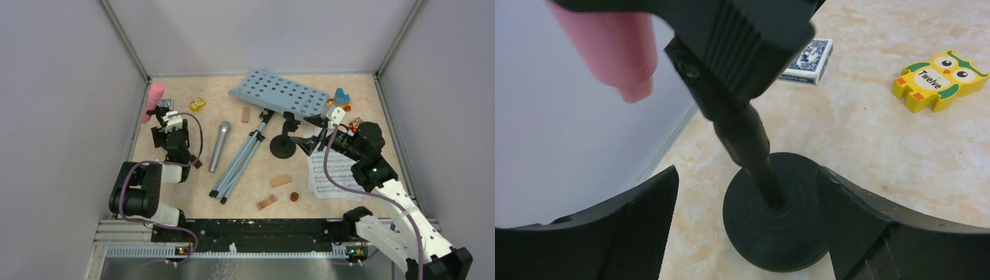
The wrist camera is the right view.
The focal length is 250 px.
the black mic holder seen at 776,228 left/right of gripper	Right
